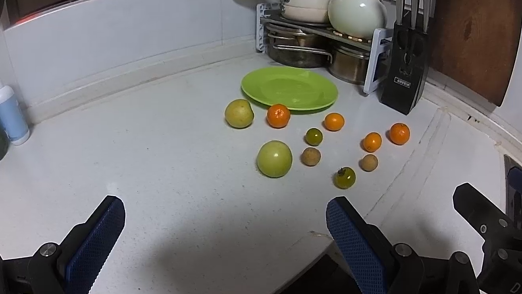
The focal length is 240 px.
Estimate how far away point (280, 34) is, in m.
0.653
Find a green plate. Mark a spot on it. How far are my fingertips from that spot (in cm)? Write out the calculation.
Where the fingertips would meet: pixel (225, 191), depth ≈ 13.1 cm
Green plate: pixel (299, 89), depth ≈ 55.1 cm
Ahead = object depth - fingertip depth = 55.1 - 13.1 = 42.0 cm
Right of the fingertips ≈ 17.4 cm
Down from the fingertips ≈ -12.5 cm
Distance = √(ahead² + right² + down²) = √(42.0² + 17.4² + (-12.5)²) = 47.1 cm
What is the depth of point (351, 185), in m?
0.303
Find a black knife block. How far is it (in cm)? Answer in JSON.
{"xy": [405, 78], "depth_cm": 43.3}
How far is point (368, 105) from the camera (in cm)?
49.4
